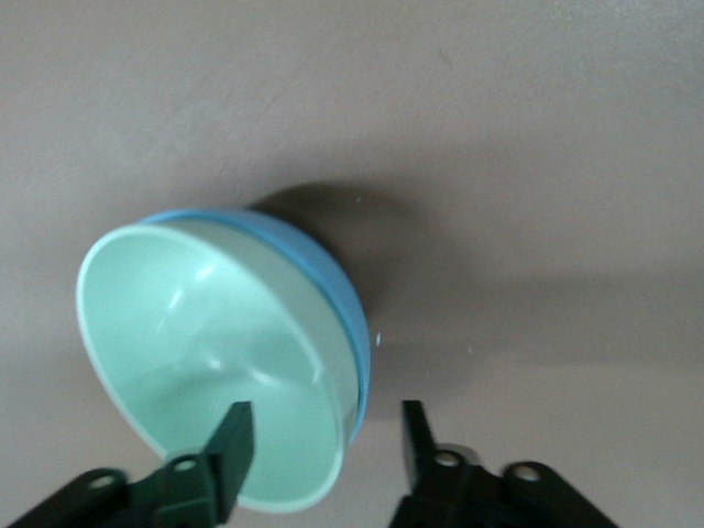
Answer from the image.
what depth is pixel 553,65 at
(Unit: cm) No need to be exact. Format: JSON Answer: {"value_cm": 16}
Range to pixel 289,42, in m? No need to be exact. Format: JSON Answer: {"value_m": 0.19}
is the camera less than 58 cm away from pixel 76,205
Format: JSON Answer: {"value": true}
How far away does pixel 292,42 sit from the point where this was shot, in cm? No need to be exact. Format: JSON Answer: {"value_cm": 19}
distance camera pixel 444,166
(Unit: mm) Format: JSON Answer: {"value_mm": 185}
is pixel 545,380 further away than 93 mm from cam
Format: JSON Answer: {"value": true}
